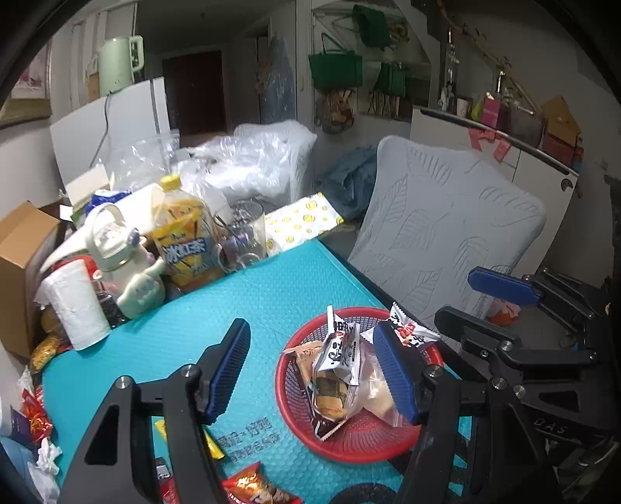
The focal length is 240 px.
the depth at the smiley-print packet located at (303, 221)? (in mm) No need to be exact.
468
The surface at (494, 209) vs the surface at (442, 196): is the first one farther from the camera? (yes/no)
No
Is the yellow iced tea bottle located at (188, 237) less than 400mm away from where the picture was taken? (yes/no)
Yes
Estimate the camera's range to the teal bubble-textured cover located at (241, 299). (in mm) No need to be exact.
344
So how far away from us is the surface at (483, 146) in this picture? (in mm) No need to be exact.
991
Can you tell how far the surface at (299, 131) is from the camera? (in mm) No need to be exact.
588
